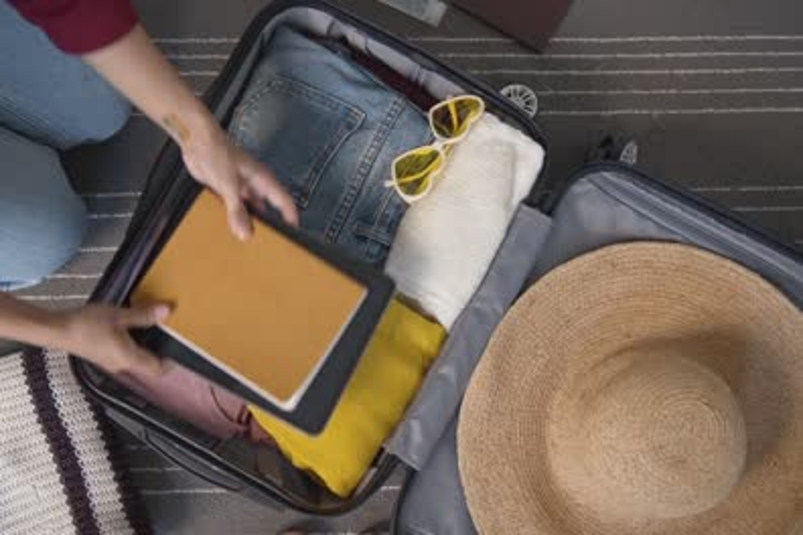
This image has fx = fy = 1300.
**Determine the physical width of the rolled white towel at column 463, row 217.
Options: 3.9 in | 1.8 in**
3.9 in

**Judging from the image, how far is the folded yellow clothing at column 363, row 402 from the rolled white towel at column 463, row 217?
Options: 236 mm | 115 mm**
236 mm

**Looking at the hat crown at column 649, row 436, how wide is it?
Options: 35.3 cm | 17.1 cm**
17.1 cm

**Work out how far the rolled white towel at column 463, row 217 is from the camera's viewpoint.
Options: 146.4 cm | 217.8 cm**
146.4 cm

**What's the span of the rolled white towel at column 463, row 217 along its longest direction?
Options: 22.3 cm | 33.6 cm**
22.3 cm

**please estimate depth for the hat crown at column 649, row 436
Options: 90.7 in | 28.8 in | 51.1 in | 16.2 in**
51.1 in

